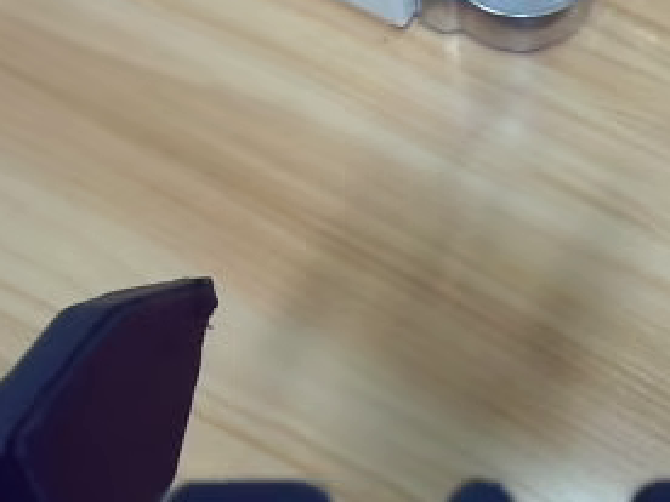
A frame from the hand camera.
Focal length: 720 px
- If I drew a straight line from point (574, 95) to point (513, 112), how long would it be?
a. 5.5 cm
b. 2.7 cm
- b.
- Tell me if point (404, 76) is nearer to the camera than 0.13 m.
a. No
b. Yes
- a.
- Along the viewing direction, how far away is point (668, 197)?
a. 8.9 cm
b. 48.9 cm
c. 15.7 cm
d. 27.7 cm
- d.
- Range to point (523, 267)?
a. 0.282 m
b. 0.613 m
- a.
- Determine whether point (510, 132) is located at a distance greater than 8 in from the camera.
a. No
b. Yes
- b.
